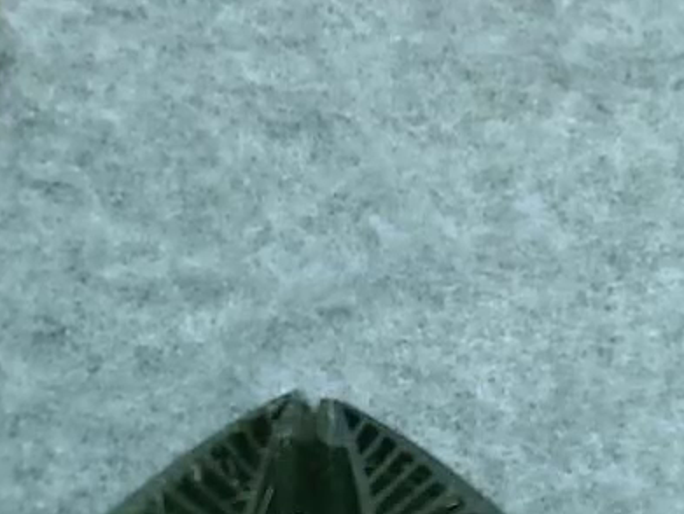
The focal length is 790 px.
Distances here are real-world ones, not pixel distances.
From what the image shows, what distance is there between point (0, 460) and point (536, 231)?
11.1 centimetres

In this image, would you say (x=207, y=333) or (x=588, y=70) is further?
(x=588, y=70)

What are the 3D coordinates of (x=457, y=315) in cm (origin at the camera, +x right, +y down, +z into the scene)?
(2.3, 1.2, 15.4)

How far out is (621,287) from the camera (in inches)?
6.17

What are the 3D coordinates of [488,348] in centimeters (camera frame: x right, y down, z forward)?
(2.9, 1.8, 15.2)

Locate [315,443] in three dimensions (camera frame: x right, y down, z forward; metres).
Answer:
(-0.004, 0.027, 0.115)

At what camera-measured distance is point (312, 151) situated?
0.165 m

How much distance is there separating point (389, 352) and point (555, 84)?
0.070 metres

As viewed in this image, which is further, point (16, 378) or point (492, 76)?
point (492, 76)

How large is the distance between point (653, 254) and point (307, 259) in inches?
2.78

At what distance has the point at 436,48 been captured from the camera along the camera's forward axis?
6.85 inches

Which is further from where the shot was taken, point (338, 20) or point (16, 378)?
point (338, 20)

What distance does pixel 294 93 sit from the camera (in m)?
0.170

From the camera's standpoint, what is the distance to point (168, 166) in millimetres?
164

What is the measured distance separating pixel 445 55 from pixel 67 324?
0.097 m

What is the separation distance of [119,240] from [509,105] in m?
0.086

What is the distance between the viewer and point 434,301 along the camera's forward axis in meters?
0.155

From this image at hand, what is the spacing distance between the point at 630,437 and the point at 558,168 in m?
0.057

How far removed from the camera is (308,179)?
0.163 m

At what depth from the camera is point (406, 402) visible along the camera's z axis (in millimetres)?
149

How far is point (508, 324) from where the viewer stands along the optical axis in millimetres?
154
